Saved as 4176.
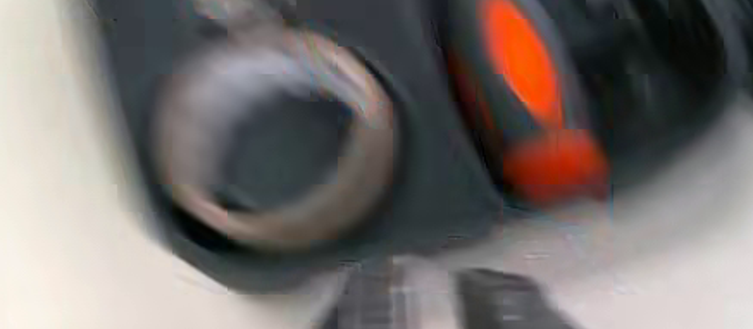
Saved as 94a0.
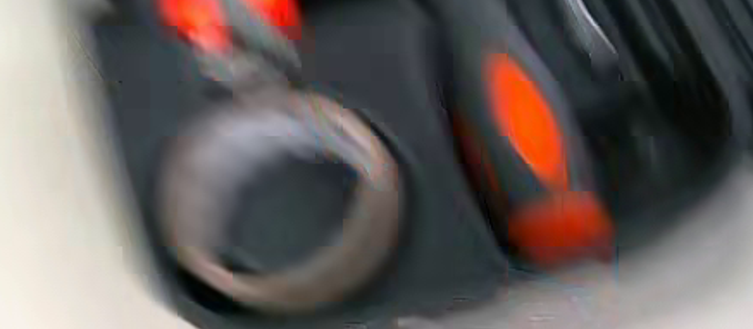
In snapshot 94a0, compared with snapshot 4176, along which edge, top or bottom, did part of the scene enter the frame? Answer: top
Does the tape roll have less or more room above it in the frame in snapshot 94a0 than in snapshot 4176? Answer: more
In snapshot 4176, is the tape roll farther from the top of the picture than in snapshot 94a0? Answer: no
